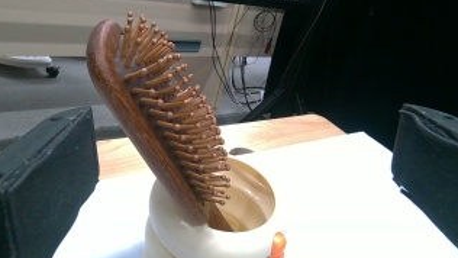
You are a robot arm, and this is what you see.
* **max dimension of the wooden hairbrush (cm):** 11.5
